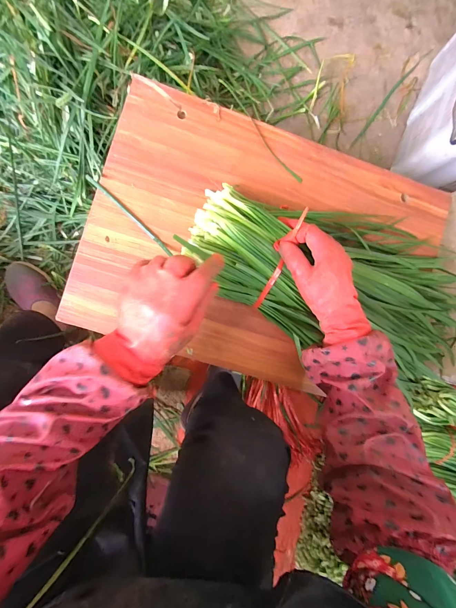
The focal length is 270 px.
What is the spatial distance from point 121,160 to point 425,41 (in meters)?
0.939

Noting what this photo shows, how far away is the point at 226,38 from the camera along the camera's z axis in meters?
0.694

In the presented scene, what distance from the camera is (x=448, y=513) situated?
0.825 feet

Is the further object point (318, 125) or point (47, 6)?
point (318, 125)

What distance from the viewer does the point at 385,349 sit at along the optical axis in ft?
1.002

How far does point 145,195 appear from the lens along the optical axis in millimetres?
415

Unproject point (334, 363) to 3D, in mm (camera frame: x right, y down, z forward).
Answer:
(125, 70, 323)

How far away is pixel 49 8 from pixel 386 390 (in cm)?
78.5

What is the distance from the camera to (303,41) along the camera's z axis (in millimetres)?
732

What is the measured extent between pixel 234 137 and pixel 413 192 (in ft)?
1.008

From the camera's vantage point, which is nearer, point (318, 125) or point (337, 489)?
point (337, 489)

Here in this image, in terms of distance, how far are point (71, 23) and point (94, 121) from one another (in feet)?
0.533

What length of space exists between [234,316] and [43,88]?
507mm

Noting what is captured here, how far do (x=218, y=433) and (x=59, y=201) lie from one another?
605mm

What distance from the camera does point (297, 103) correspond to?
731 millimetres

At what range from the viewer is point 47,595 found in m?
0.315

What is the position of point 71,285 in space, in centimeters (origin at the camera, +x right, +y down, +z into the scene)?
(-22.8, -2.7, 40.1)

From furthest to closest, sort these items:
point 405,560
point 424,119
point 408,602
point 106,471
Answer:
1. point 424,119
2. point 106,471
3. point 405,560
4. point 408,602

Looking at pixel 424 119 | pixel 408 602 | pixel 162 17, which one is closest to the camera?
pixel 408 602

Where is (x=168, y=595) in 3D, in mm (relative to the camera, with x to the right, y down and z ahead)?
(-51, 253, 238)

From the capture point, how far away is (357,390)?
285 mm

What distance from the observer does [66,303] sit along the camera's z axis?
0.401 metres

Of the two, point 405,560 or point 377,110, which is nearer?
point 405,560
